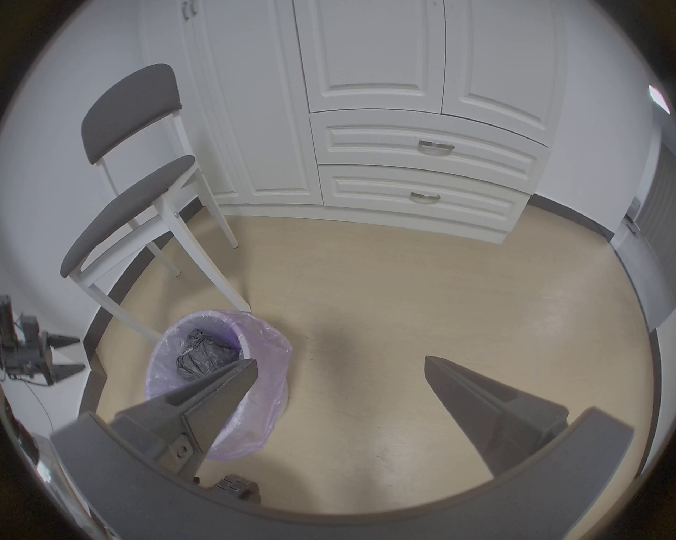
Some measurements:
Looking at the spot at pixel <267, 170> and the spot at pixel <436, 427>, the one further back is the spot at pixel <267, 170>.
The spot at pixel <432, 348> appears at a camera distance of 43 cm.
The spot at pixel <454, 182> appears at a camera distance of 52 cm.
Looking through the camera, the spot at pixel <195, 146> is about 61 cm away.
